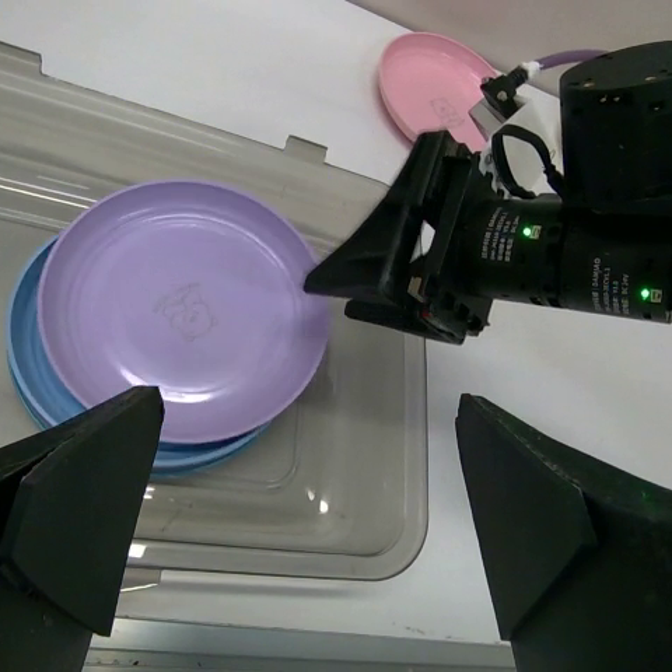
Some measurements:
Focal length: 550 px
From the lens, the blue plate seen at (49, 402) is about 34.3 centimetres away.
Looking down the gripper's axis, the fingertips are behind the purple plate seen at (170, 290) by 20.0 centimetres.
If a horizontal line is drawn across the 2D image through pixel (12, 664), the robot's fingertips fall above it.
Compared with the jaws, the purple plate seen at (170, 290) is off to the left.
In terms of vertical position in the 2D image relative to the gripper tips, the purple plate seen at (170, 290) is further up.
